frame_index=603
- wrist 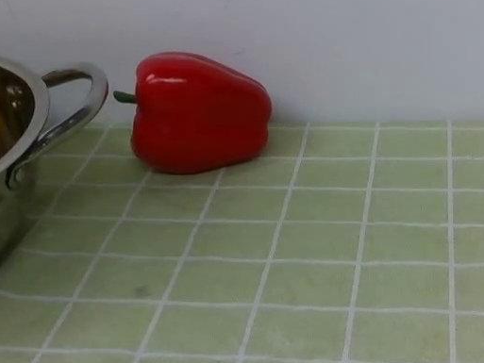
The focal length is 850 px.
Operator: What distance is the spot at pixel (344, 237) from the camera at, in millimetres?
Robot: 465 millimetres
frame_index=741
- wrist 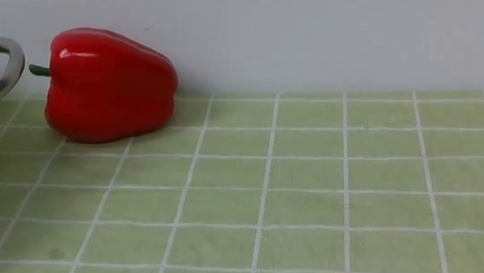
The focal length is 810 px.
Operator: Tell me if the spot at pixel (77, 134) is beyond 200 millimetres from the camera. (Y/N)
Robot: Y
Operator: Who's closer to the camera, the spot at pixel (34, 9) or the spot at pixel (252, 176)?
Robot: the spot at pixel (252, 176)
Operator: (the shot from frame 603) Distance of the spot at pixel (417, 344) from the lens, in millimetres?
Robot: 379 millimetres
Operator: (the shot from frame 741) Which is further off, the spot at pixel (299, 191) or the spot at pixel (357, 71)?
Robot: the spot at pixel (357, 71)
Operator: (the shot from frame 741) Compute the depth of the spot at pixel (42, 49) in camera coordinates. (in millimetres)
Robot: 600 millimetres
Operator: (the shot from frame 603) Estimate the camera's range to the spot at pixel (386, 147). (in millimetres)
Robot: 551 millimetres
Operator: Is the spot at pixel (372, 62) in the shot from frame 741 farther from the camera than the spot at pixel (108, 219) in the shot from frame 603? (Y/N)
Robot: Y
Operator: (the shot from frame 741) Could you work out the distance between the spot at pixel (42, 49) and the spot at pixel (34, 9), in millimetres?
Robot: 31 millimetres
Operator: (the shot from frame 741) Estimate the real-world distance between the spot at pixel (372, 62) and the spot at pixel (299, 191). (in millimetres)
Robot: 146 millimetres
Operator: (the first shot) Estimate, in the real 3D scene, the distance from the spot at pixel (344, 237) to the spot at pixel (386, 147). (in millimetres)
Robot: 107 millimetres
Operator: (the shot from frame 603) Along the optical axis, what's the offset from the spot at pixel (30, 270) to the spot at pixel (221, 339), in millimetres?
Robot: -69 millimetres
